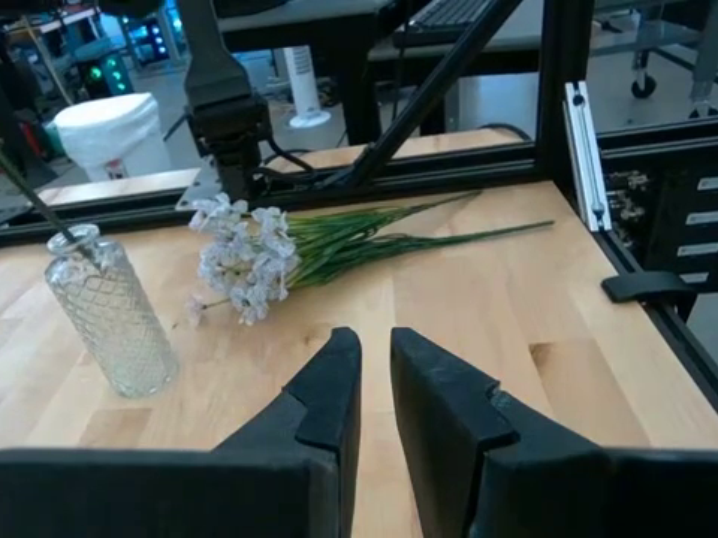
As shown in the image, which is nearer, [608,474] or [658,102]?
[608,474]

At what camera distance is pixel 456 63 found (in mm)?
491

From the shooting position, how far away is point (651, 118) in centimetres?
256.8

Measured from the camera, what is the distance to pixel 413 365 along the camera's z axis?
0.09 metres

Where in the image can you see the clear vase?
[114,316]

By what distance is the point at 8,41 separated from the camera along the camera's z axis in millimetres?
3541

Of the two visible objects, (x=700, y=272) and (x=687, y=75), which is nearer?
(x=700, y=272)

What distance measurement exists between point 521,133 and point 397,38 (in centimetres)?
37.5

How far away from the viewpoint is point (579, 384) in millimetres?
327

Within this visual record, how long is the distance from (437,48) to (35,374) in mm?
801

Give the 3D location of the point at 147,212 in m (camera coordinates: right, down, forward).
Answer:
(-0.275, -0.073, 0.613)

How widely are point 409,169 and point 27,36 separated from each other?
4.40 metres

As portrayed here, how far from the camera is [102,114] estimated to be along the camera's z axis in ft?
7.01

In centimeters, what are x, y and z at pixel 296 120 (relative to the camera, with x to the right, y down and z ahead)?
(-44.1, -105.0, 340.8)

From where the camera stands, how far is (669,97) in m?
2.74

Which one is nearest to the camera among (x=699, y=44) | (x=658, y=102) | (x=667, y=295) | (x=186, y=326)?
(x=667, y=295)

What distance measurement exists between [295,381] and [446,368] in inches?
1.02

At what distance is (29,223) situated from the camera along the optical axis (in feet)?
2.15
